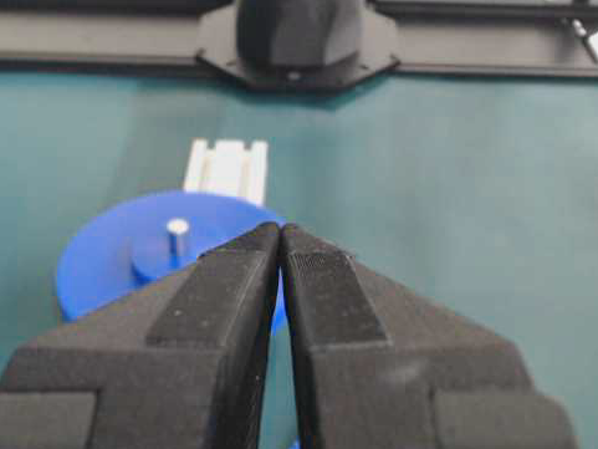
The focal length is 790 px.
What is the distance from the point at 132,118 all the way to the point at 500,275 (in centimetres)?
31.5

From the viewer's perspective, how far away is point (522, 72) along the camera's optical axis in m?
0.692

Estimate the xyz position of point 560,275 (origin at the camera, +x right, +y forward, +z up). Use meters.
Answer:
(0.156, 0.472, -0.030)

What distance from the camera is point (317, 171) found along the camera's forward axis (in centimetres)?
56.1

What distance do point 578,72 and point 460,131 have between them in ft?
0.494

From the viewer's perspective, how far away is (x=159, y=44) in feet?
2.346

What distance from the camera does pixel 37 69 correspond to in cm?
67.4

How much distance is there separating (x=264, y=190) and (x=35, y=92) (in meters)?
0.250

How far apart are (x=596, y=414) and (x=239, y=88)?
0.408 m

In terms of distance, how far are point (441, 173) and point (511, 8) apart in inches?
12.98

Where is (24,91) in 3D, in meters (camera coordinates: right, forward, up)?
(-0.231, 0.663, 0.112)

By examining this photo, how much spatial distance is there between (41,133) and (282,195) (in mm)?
200

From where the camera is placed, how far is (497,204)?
0.534 metres

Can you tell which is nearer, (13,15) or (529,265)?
(529,265)

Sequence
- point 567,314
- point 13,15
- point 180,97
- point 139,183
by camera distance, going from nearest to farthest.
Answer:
point 567,314, point 139,183, point 180,97, point 13,15

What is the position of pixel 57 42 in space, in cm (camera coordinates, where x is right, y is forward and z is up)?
(-21.8, 71.4, 16.4)

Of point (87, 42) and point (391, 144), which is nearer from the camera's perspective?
point (391, 144)

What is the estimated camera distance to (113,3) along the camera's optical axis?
794 millimetres

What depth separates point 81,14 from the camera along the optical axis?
0.780m

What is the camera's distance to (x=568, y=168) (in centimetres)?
58.1

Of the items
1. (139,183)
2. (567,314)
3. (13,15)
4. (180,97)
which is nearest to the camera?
(567,314)

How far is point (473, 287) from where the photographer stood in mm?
459

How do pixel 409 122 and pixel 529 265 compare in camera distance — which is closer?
pixel 529 265
